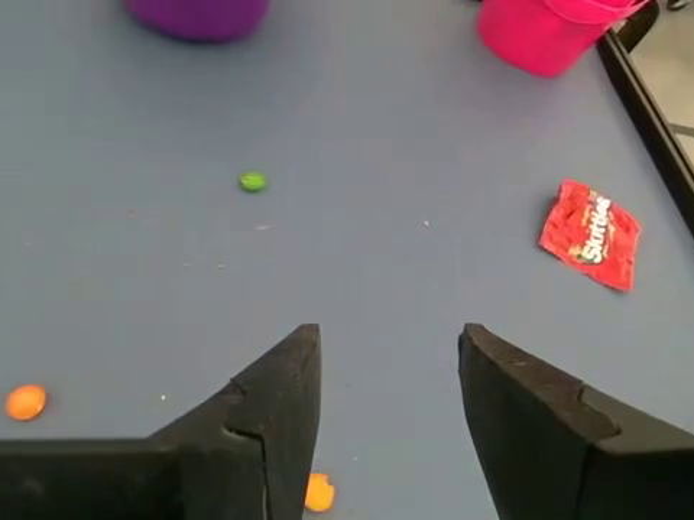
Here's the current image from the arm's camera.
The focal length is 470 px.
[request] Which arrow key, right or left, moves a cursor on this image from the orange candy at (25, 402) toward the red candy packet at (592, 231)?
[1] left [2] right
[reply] [2]
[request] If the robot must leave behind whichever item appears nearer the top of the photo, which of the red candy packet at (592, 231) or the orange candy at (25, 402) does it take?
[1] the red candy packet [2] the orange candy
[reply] [2]
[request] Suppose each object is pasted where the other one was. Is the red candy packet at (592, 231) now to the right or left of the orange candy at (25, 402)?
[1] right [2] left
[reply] [2]
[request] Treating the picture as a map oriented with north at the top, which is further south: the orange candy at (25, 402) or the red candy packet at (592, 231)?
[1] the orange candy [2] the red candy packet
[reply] [1]
